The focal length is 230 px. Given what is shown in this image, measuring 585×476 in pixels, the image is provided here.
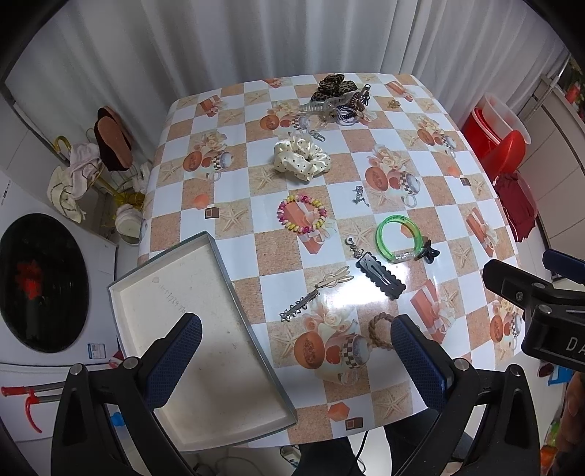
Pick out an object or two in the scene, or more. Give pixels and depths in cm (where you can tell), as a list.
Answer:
- cream dotted scrunchie [302,157]: 33.0 cm
- silver barrette [299,310]: 30.6 cm
- gold clip [334,279]: 31.8 cm
- shallow gray tray [205,366]: 27.5 cm
- colorful coil bracelet [302,218]

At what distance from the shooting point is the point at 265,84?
47.6cm

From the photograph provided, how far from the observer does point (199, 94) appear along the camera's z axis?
47.7 centimetres

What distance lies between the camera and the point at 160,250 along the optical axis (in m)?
0.33

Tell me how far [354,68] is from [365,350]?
89.8 cm

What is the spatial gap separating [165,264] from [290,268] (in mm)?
203

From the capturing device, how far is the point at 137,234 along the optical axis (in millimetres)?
851

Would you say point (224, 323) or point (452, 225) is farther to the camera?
point (452, 225)

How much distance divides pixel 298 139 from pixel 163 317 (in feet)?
1.19

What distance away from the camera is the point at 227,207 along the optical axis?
35.9cm

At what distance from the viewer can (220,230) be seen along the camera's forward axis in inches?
13.60

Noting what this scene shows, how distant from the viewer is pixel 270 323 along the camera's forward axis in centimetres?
30.2

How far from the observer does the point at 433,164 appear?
0.38 m

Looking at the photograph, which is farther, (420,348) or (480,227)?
(480,227)

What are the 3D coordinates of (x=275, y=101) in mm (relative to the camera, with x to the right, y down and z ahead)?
(-46, -348, 447)

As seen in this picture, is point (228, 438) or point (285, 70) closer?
point (228, 438)

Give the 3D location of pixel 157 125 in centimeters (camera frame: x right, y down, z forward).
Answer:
(-54.4, -49.5, 67.3)
